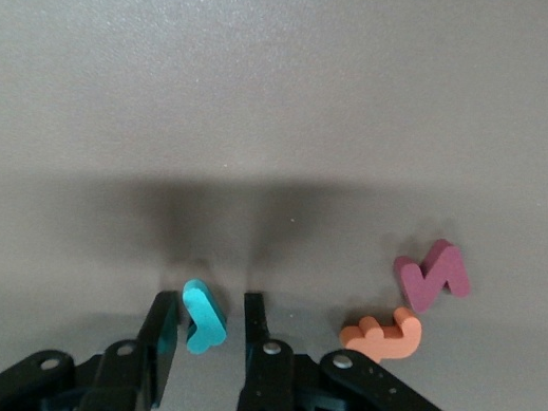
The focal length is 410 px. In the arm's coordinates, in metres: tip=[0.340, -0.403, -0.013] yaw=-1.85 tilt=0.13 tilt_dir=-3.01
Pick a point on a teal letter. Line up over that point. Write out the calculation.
Teal letter: at (202, 316)
Where the gripper would land: (208, 316)
Error right in the image ≈ -0.002 m
Error up in the image ≈ 0.007 m
Image right, in the arm's axes = (cos(yaw), sin(yaw)) = (cos(-1.85), sin(-1.85)) = (-0.276, -0.961)
Image up, in the arm's axes = (-sin(yaw), cos(yaw)) = (0.961, -0.276)
Move = error right * image right + error up * image up = -0.002 * (-0.276, -0.961) + 0.007 * (0.961, -0.276) = (0.007, 0.000) m
New position = tip + move = (0.340, -0.403) + (0.007, 0.000) = (0.347, -0.403) m
Distance to move = sqrt(0.007^2 + 0.000^2) = 0.007 m
Lined up already (within 0.02 m)? 0.007 < 0.02, so yes
